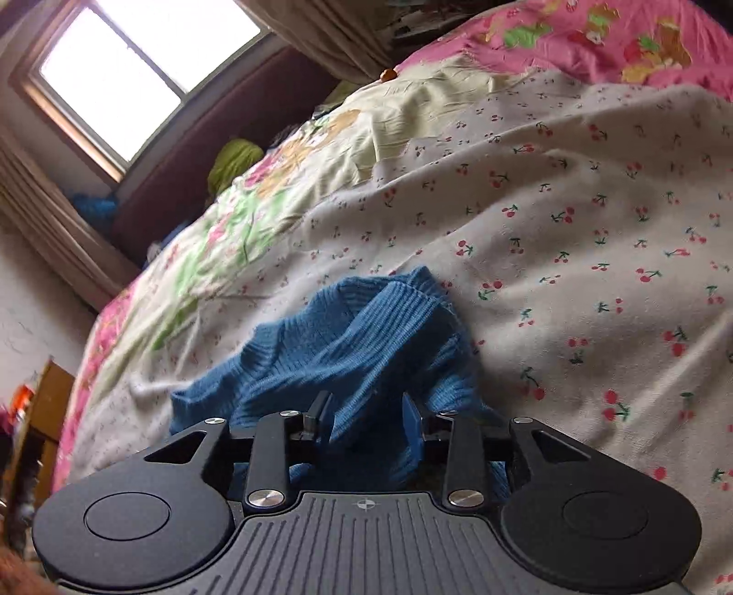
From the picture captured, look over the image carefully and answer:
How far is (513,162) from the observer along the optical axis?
233mm

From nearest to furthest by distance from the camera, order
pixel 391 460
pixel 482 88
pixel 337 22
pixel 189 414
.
pixel 391 460
pixel 189 414
pixel 482 88
pixel 337 22

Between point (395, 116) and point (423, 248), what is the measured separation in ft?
0.935

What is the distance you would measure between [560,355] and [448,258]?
111 mm

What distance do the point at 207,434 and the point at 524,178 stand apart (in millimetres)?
261

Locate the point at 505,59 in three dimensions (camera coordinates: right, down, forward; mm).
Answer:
(217, -402, 389)

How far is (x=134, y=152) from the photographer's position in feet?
5.607

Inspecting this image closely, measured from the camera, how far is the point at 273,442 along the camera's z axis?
81 millimetres

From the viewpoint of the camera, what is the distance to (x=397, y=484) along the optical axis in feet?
0.439

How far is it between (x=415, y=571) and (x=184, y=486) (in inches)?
1.76

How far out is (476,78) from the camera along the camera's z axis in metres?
0.384

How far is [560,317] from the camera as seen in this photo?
0.513 feet

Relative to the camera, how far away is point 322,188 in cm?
42.7

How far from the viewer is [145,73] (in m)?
1.396

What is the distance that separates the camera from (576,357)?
5.60 inches

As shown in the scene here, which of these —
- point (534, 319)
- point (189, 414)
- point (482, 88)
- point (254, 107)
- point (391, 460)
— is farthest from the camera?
point (254, 107)

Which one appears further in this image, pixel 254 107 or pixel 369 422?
pixel 254 107

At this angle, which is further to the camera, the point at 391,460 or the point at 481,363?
the point at 481,363

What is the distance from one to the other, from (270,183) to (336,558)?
689 millimetres

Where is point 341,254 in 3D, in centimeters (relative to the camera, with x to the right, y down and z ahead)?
(-2.6, -6.2, 33.7)

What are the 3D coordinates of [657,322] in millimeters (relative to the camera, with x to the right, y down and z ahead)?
(139, 3, 120)

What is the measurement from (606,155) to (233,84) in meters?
2.024

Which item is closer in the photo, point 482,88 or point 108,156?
point 482,88
